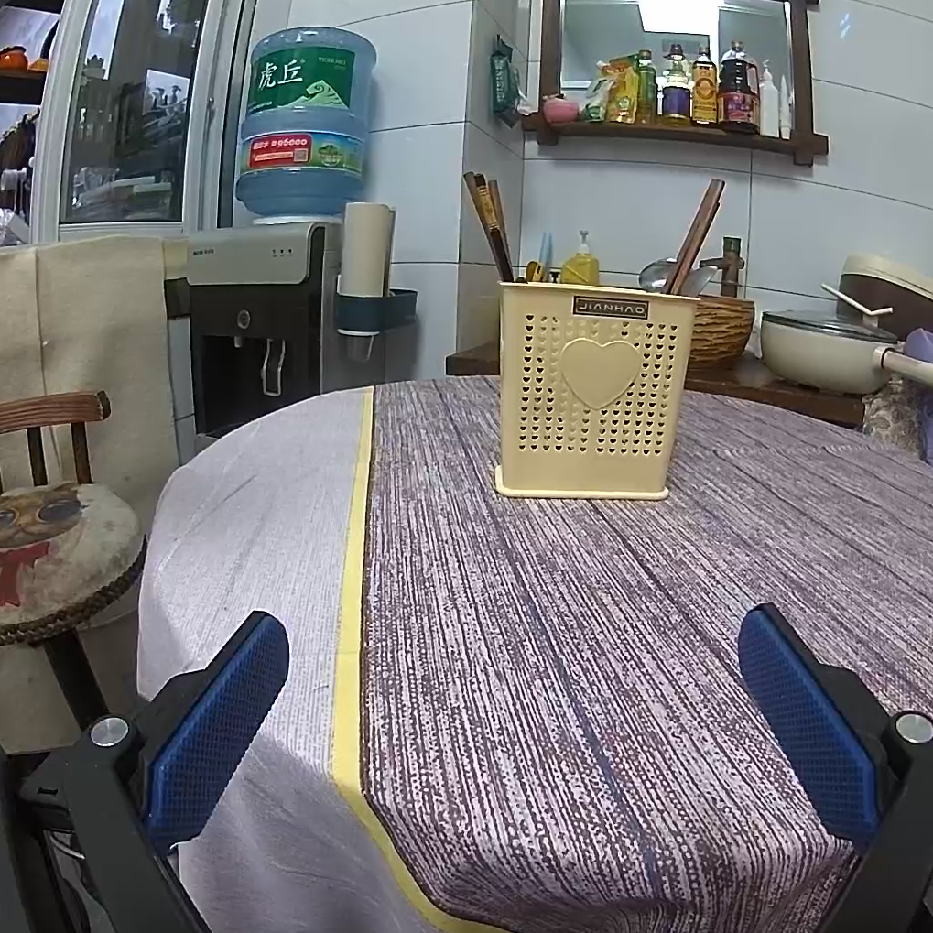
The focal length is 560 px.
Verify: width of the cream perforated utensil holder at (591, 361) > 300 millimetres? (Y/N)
N
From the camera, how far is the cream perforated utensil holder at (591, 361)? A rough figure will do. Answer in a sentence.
From the lens, the cream perforated utensil holder at (591, 361) is about 384 millimetres away.
